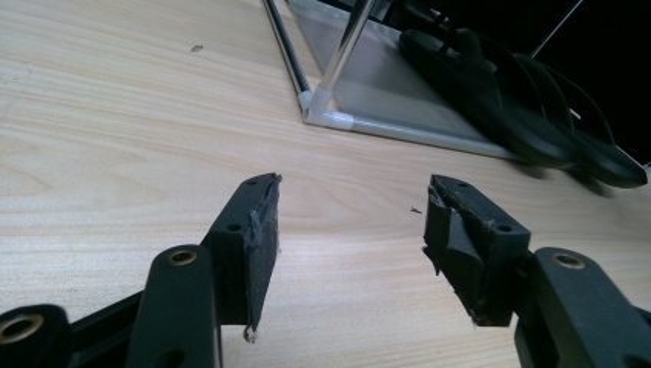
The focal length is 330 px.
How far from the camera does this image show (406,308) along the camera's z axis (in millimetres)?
156

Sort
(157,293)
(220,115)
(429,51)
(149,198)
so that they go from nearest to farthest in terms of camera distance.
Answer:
1. (157,293)
2. (149,198)
3. (220,115)
4. (429,51)

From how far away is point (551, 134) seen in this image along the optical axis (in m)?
0.32

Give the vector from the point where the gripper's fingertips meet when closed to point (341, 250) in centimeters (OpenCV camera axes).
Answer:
(-0.2, 2.7, 5.2)

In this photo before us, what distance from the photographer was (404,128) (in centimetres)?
26.5

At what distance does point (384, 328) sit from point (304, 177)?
0.09 meters

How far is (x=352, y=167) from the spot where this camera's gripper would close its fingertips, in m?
0.11

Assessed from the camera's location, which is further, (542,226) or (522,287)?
(542,226)

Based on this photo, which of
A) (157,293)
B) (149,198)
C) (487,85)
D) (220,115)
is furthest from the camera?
(487,85)

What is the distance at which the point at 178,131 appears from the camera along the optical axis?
0.583ft

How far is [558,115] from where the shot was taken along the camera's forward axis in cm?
35.9

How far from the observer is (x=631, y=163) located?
0.36 m

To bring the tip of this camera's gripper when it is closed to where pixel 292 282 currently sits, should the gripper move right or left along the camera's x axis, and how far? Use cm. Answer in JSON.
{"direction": "left", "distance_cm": 2.4}

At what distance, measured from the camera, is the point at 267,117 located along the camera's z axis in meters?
0.22

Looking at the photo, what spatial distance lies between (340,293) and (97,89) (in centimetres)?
16.4

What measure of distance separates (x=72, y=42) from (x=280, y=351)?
0.21 metres

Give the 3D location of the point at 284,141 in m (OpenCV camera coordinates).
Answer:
(-0.024, -0.026, 0.208)

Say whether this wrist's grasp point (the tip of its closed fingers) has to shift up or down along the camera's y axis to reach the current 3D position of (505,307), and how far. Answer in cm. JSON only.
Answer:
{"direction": "down", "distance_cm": 2.1}

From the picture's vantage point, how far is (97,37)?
206 millimetres

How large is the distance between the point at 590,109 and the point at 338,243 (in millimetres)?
424

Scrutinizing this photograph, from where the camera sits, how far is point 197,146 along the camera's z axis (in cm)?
17.5

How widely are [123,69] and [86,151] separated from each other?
0.238ft

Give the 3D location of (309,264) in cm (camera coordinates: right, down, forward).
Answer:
(-0.6, 3.7, 15.1)

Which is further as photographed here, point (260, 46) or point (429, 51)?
point (429, 51)

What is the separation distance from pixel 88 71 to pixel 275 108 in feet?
0.36

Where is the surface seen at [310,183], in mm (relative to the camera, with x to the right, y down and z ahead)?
(-7, 0, 191)

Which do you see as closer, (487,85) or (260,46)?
(260,46)
